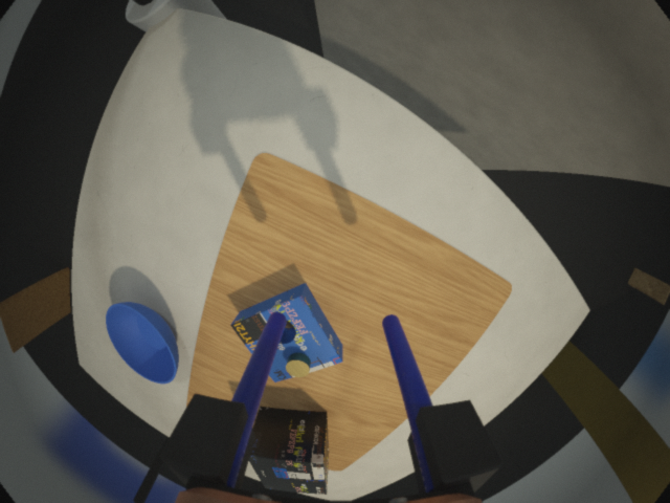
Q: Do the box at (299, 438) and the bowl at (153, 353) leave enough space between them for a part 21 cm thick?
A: no
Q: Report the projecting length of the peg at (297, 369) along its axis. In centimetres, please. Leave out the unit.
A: 1
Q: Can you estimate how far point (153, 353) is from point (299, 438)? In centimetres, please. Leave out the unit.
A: 22
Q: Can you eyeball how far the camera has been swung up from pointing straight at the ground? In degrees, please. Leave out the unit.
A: 17
